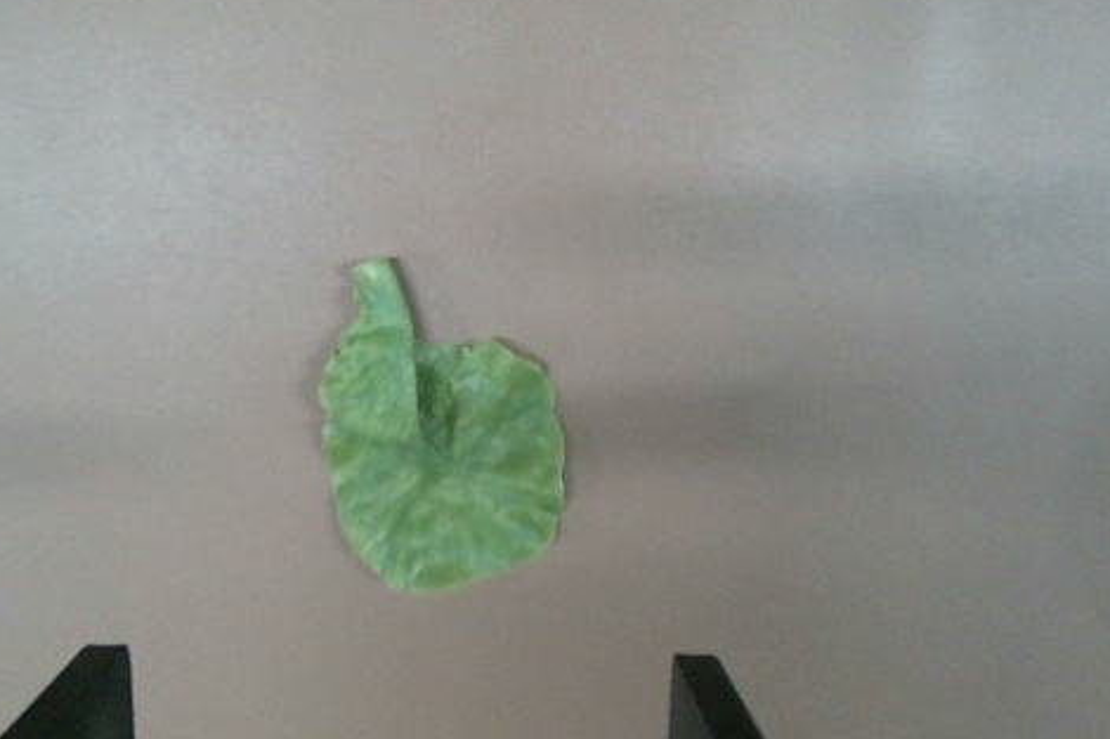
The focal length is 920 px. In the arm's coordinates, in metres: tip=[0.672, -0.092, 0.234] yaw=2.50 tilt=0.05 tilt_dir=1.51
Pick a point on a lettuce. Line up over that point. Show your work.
Lettuce: pixel (440, 463)
Spot straight below the gripper: (421, 427)
Error right in the picture ~ 0.008 m
Error up in the picture ~ -0.018 m
Picture right, in the arm's axes = (cos(yaw), sin(yaw)) = (cos(2.50), sin(2.50)) = (-0.801, 0.598)
Picture up, in the arm's axes = (-sin(yaw), cos(yaw)) = (-0.598, -0.801)
Move = error right * picture right + error up * picture up = 0.008 * (-0.801, 0.598) + (-0.018) * (-0.598, -0.801) = (0.004, 0.019) m
New position = tip + move = (0.672, -0.092) + (0.004, 0.019) = (0.676, -0.073) m
Length of the move = sqrt(0.004**2 + 0.019**2) = 0.019 m
Already lined up (within 0.02 m)? 0.019 < 0.02, so yes
